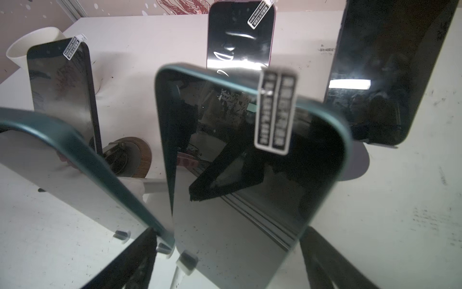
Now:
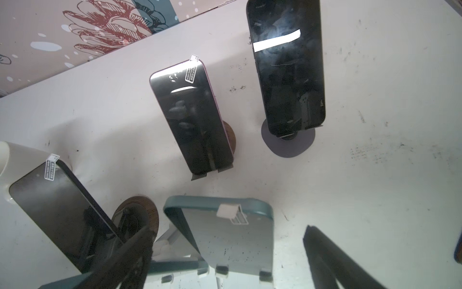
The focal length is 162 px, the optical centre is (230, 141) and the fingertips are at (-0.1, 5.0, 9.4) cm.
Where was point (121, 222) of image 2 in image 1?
[110, 151]
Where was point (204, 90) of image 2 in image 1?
[262, 43]
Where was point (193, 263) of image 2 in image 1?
[159, 225]
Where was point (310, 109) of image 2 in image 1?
[387, 118]
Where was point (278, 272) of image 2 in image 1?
out of view
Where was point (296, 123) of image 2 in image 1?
[359, 129]
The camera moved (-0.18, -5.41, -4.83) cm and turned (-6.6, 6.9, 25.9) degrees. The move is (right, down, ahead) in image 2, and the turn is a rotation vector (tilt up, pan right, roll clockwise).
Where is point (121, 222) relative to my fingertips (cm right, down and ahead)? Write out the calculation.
Match in image 1: (110, 151)
Lens distortion: small, but non-square pixels can throw off triangulation
Estimated depth ~ 25.7 cm
Right of the camera ~ -17.3 cm
Down from the camera ~ 12.0 cm
Offset = (right, down, depth) - fingertips = (-17.3, 12.0, 25.7) - (-0.1, 5.0, 9.4) = (-17.2, 7.0, 16.3) cm
Between the fingers? no
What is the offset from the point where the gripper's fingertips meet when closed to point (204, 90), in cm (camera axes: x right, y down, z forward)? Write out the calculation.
Match in image 1: (262, 43)
Lens distortion: small
With the camera's turn undone = (262, 43) rotated by (6.6, -6.9, -25.9) degrees = (191, 16)
Disparity in y = 16 - 90 = -74 px
Pixels from centre = 16 - 141 = -125 px
Depth = (focal length * move down - pixels from centre * move ahead) / disparity = (162 * (-5.41) - (-125) * (-4.83)) / (-74) = (-876.42 - 603.75) / (-74) = -1480.17 / (-74) = 20.0 cm
Right of the camera ~ -3.2 cm
Down from the camera ~ -5.9 cm
Offset = (right, down, depth) - fingertips = (-3.2, -5.9, 20.0) - (-0.1, 5.0, 9.4) = (-3.1, -10.9, 10.6) cm
Between the fingers? no
